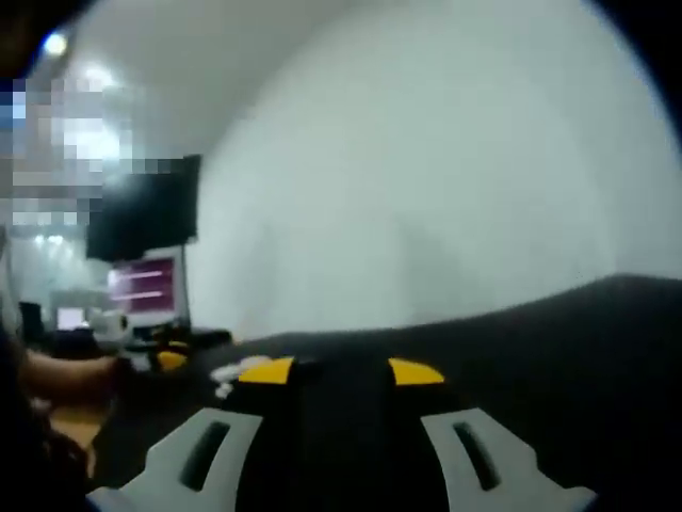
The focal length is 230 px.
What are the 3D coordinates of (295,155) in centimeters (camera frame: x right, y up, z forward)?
(-19.9, 43.7, 88.2)

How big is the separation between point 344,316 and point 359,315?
0.201 ft

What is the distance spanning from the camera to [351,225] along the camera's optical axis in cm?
72.2

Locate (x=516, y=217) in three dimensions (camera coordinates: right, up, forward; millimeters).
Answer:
(418, 96, 416)

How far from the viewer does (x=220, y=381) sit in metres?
0.29

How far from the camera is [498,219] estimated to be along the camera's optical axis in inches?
17.64

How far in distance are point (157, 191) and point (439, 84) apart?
105.9cm

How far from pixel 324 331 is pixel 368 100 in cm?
85.7

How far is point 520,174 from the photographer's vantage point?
395 millimetres

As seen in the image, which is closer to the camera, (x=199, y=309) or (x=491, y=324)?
(x=491, y=324)

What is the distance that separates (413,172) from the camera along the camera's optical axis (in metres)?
0.59

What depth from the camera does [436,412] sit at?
0.206 feet

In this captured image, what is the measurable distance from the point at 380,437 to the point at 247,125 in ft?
5.12

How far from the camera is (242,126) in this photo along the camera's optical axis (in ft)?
3.99

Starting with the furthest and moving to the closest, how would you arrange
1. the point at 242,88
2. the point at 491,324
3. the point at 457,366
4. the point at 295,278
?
the point at 242,88
the point at 295,278
the point at 491,324
the point at 457,366

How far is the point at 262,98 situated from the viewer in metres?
1.09

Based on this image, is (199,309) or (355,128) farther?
(199,309)
